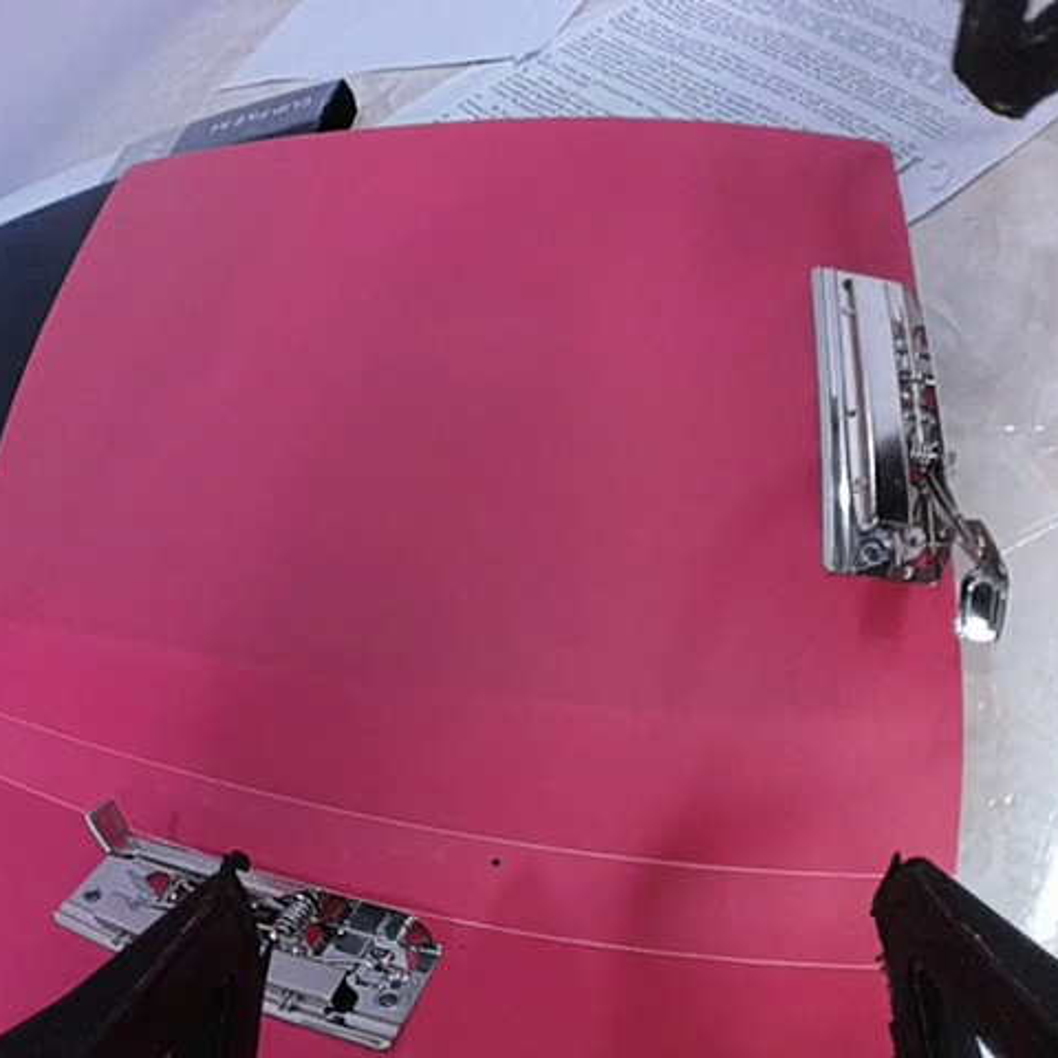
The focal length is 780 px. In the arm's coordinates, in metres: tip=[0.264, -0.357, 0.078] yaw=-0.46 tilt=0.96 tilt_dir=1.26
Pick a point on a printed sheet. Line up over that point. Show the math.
Printed sheet: pixel (776, 54)
Spot straight below the gripper: (632, 912)
Offset right in the image ≈ 0.084 m
Offset up in the image ≈ 0.310 m
Image right, in the arm's axes = (cos(yaw), sin(yaw)) = (cos(-0.46), sin(-0.46)) = (0.896, -0.444)
Image up, in the arm's axes = (-sin(yaw), cos(yaw)) = (0.444, 0.896)
Move = offset right * image right + offset up * image up = 0.084 * (0.896, -0.444) + 0.310 * (0.444, 0.896) = (0.213, 0.240) m
Target = tip + move = (0.264, -0.357) + (0.213, 0.240) = (0.477, -0.117) m
Distance to move = sqrt(0.213^2 + 0.240^2) = 0.321 m
Lined up to begin with (within 0.02 m)? 0.321 >= 0.02, so no
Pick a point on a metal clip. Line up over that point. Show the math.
Metal clip: pixel (887, 430)
Spot straight below the gripper: (632, 912)
Offset right in the image ≈ 0.072 m
Offset up in the image ≈ 0.107 m
Image right, in the arm's axes = (cos(yaw), sin(yaw)) = (cos(-0.46), sin(-0.46)) = (0.896, -0.444)
Image up, in the arm's axes = (-sin(yaw), cos(yaw)) = (0.444, 0.896)
Move = offset right * image right + offset up * image up = 0.072 * (0.896, -0.444) + 0.107 * (0.444, 0.896) = (0.112, 0.064) m
Target = tip + move = (0.264, -0.357) + (0.112, 0.064) = (0.376, -0.293) m
Distance to move = sqrt(0.112^2 + 0.064^2) = 0.129 m
Lined up to begin with (within 0.02 m)? 0.129 >= 0.02, so no
